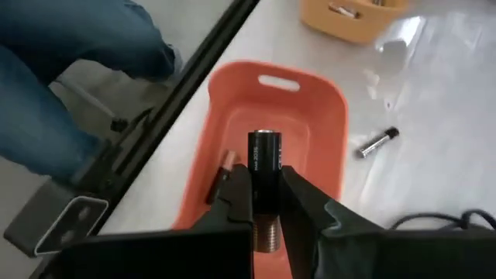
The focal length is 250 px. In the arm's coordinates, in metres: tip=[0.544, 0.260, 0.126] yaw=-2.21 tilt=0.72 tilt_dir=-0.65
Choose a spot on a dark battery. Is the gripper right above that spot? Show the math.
Dark battery: at (260, 158)
Spot straight below the gripper: (257, 208)
Gap right in the image ≈ -0.005 m
Gap up in the image ≈ 0.006 m
Image right, in the arm's axes = (cos(yaw), sin(yaw)) = (cos(-2.21), sin(-2.21)) = (-0.597, -0.803)
Image up, in the arm's axes = (-sin(yaw), cos(yaw)) = (0.803, -0.597)
Move = gap right * image right + gap up * image up = -0.005 * (-0.597, -0.803) + 0.006 * (0.803, -0.597) = (0.008, 0.000) m
Goal = tip + move = (0.544, 0.260) + (0.008, 0.000) = (0.552, 0.260) m
Length of the move = sqrt(0.008^2 + 0.000^2) = 0.008 m
Lined up (within 0.02 m)? 0.008 < 0.02, so yes
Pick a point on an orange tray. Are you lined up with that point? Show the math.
Orange tray: at (325, 108)
Spot straight below the gripper: (257, 208)
Gap right in the image ≈ 0.055 m
Gap up in the image ≈ 0.074 m
Image right, in the arm's axes = (cos(yaw), sin(yaw)) = (cos(-2.21), sin(-2.21)) = (-0.597, -0.803)
Image up, in the arm's axes = (-sin(yaw), cos(yaw)) = (0.803, -0.597)
Move = gap right * image right + gap up * image up = 0.055 * (-0.597, -0.803) + 0.074 * (0.803, -0.597) = (0.027, -0.088) m
Goal = tip + move = (0.544, 0.260) + (0.027, -0.088) = (0.571, 0.172) m
Length of the move = sqrt(0.027^2 + (-0.088)^2) = 0.092 m
Lined up (within 0.02 m)? 0.092 >= 0.02, so no
